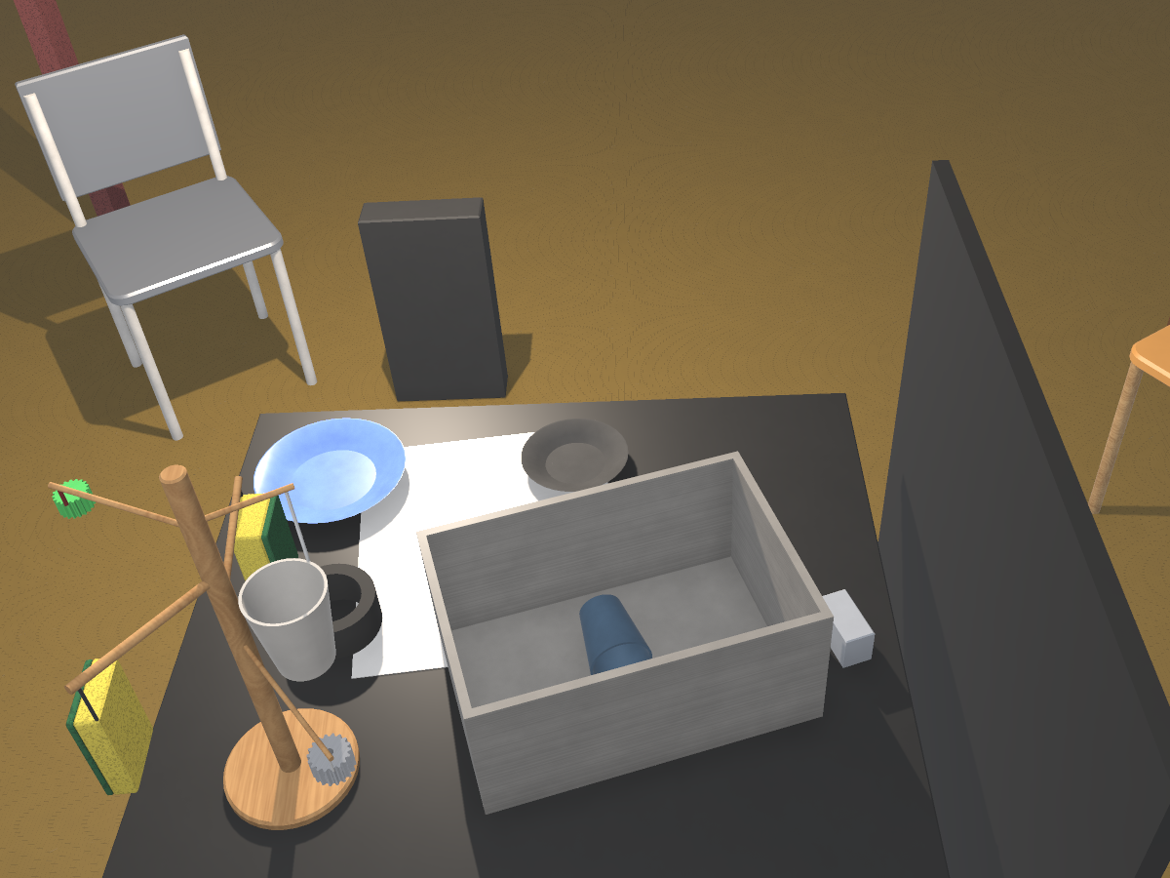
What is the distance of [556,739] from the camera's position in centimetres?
120.6

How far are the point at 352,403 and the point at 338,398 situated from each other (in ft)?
0.15

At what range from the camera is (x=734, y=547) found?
1.47 m

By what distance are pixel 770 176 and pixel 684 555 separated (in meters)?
2.72

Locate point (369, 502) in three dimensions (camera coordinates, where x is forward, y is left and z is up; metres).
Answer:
(1.590, 0.285, -0.084)

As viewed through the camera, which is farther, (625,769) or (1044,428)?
(625,769)

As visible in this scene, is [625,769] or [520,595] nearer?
[625,769]

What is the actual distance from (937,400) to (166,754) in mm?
1002

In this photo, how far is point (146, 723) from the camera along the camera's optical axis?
1.14 m

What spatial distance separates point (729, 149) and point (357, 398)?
1654 mm

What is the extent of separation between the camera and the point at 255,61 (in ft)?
16.02

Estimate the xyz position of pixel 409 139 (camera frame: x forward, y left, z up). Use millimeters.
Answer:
(4306, 626, 1073)

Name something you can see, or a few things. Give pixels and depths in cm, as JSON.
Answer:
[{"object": "sponge", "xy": [113, 730], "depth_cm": 106.2}, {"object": "plate", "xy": [332, 468], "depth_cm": 166.4}]

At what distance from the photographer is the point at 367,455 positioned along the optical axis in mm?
1679

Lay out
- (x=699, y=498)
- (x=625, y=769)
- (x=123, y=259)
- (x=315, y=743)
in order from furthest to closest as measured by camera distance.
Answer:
(x=123, y=259) → (x=699, y=498) → (x=625, y=769) → (x=315, y=743)

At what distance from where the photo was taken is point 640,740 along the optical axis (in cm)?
124.9

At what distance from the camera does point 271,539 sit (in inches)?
46.19

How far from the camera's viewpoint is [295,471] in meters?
1.66
